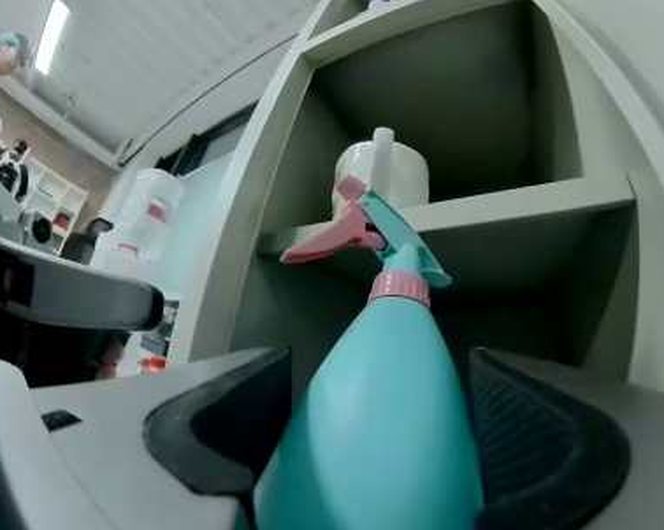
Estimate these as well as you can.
Checking the open locker located at (587,107) against the point at (573,334), the one with less depth is the open locker located at (587,107).
The segment joining the point at (494,307) and the open locker located at (587,107) has a length of 33.2 cm.
The z-distance from the camera to the point at (494,307) is 38.2 cm.
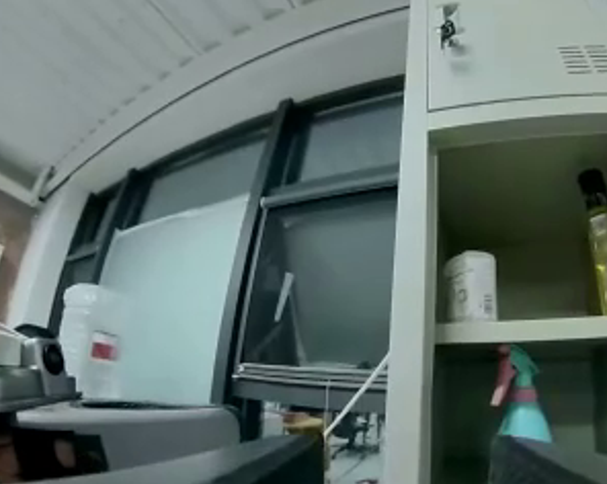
Checking the point at (495,228) against the white can located at (468,290), the one with less depth is the white can located at (468,290).
The segment joining the point at (130,222) and the white can located at (468,290) has a length of 292.1 cm.
The z-distance from the camera to the point at (181,216) is 211.7 cm.
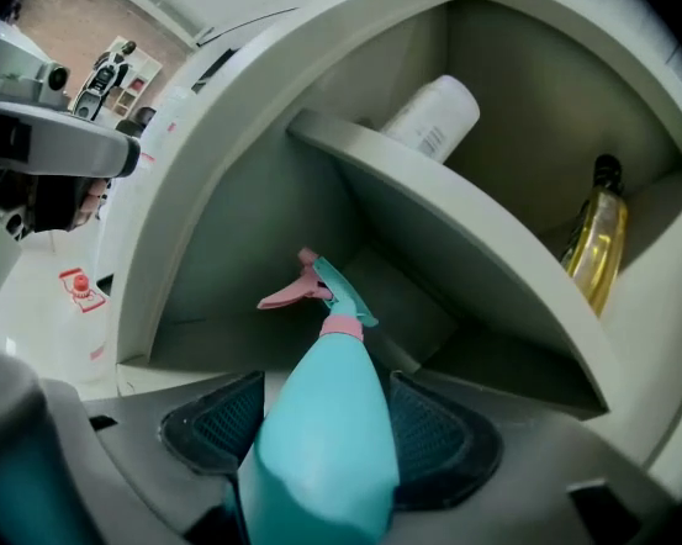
Checking the teal spray bottle located at (326,400) against the point at (486,356), the one with less depth is the teal spray bottle located at (326,400).
The segment joining the point at (486,356) and the teal spray bottle located at (326,400) has a length of 27.5 cm.
The z-distance from the camera to the point at (344,222) is 27.6 cm.
